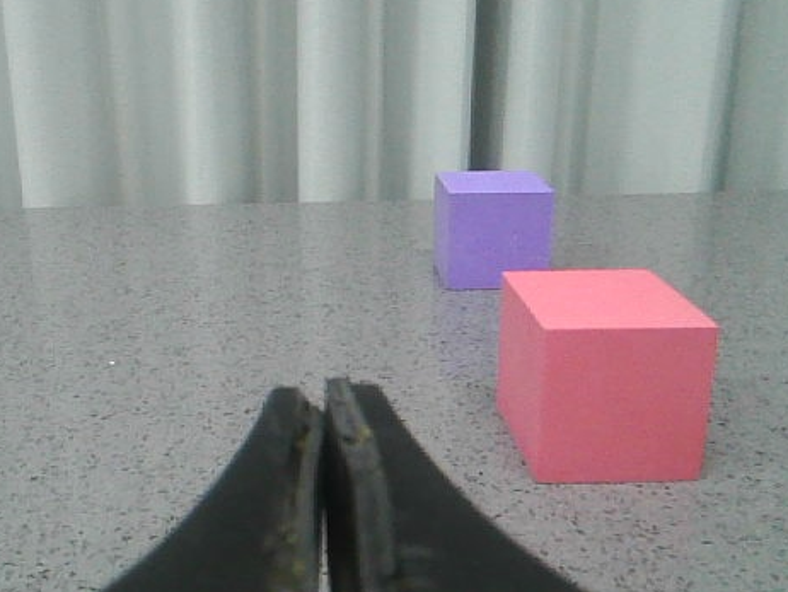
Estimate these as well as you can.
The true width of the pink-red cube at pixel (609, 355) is 8.1 centimeters.
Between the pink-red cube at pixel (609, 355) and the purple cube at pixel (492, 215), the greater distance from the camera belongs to the purple cube.
